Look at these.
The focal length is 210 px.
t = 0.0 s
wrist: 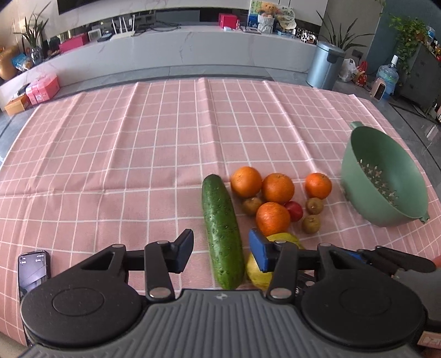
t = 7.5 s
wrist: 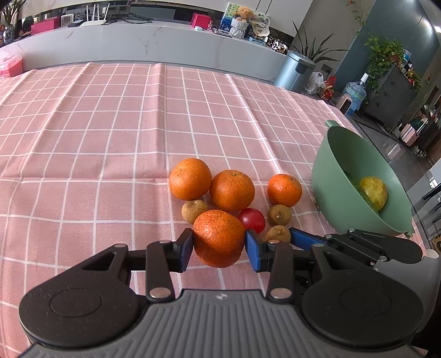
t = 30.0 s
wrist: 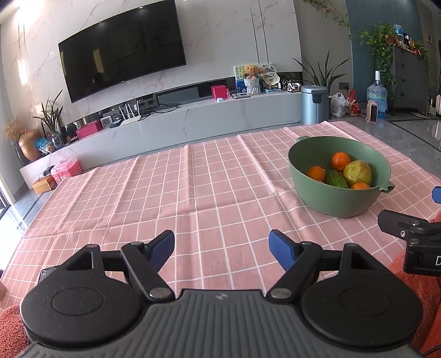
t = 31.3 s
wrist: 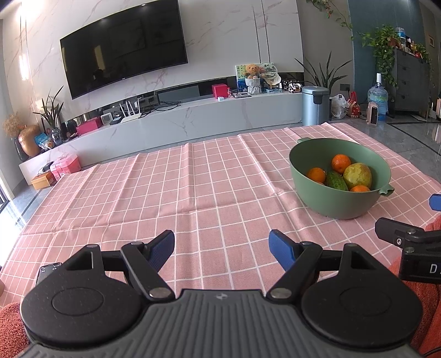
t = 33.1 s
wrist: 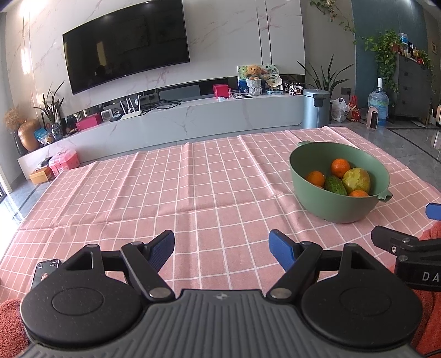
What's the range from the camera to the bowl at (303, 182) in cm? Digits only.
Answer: 29.3
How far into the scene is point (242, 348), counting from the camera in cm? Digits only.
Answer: 3.9
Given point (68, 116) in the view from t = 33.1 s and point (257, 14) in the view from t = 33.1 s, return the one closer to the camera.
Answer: point (257, 14) in the view from t = 33.1 s
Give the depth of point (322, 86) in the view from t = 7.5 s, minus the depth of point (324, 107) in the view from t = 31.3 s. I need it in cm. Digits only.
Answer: 37.5
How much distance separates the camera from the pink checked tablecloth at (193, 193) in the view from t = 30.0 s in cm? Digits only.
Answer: 43.1
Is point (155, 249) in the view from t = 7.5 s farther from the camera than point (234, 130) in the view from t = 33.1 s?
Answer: No.
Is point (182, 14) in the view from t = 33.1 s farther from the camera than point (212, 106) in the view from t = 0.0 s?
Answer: Yes.
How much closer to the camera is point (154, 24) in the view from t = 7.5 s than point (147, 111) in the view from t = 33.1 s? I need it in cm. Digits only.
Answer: 60.0
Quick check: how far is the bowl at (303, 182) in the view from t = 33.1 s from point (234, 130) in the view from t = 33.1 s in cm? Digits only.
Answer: 162.2
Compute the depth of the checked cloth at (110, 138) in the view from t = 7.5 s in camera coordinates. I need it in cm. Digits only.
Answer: 23.4
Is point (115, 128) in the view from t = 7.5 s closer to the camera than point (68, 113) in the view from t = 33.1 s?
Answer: Yes.
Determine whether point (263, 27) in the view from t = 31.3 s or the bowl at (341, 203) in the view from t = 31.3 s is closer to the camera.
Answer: bowl at (341, 203) in the view from t = 31.3 s
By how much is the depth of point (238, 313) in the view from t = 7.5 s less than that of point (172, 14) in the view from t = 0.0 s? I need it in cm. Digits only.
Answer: 122.7
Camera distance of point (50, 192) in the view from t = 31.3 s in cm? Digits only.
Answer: 54.0
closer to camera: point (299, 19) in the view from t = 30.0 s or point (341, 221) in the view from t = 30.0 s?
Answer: point (341, 221) in the view from t = 30.0 s
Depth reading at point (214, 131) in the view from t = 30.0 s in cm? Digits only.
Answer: 180.8
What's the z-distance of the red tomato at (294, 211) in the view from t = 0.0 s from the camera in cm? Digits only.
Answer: 26.1
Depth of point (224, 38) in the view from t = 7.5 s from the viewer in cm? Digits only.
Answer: 129.6
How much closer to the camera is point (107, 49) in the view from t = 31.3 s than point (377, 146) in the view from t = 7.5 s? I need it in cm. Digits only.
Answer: 44.5
